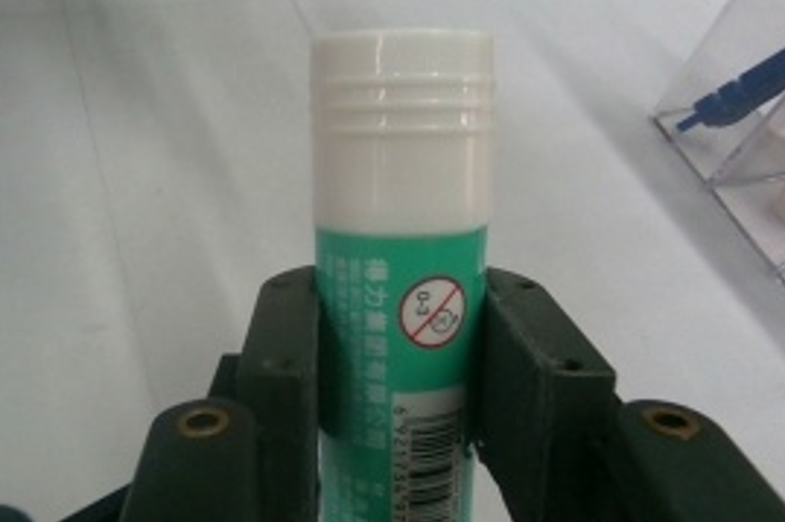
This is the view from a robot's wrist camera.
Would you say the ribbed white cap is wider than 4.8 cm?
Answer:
Nope
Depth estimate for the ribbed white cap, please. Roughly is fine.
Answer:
8 cm
